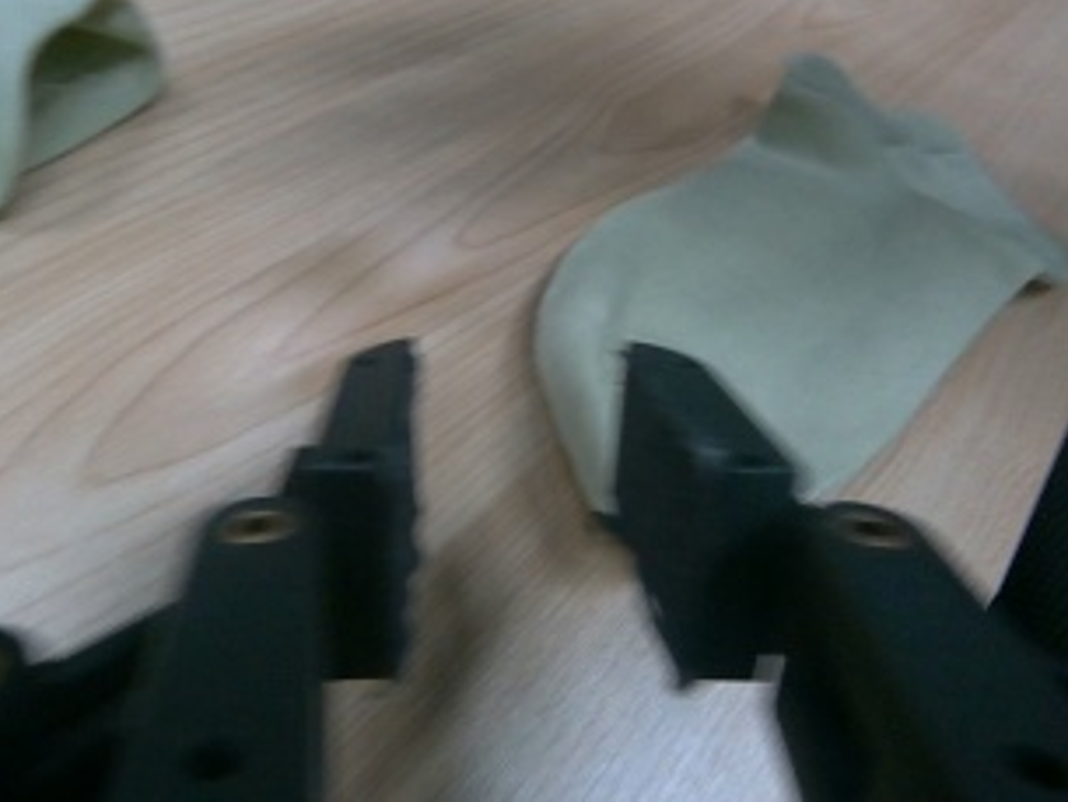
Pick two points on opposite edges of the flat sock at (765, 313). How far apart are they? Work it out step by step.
Physical size: about 8.0 cm
Opposite edges: (654, 193), (887, 444)
Size in the image = sqrt((887 - 654)^2 + (444 - 193)^2) = 342 px
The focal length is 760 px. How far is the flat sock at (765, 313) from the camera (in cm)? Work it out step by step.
Depth = focal length * physical size / size in the image = 760 * 8.0 / 342 = 17.8 cm
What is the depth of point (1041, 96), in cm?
28.0
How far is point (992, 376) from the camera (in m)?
0.182
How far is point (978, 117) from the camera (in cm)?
25.9
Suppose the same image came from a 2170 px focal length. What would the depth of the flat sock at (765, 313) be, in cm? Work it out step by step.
Depth = focal length * physical size / size in the image = 2170 * 8.0 / 342 = 50.8 cm
